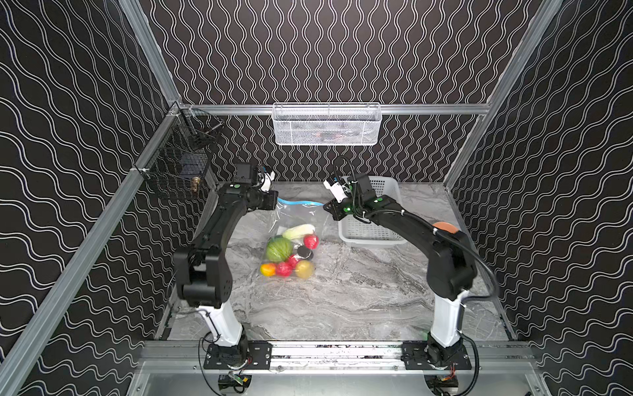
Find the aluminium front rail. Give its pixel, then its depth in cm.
(504, 357), 77.2 cm
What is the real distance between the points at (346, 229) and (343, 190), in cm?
29.1
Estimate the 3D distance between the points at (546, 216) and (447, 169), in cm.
53.5
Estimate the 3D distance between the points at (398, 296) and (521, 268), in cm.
40.5
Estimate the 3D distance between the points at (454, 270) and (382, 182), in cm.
65.6
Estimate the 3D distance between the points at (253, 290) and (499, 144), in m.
1.06
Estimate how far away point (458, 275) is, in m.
0.53
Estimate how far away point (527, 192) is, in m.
0.78
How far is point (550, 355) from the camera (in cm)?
70.2
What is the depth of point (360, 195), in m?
0.72
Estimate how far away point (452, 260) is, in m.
0.56
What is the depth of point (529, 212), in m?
0.77
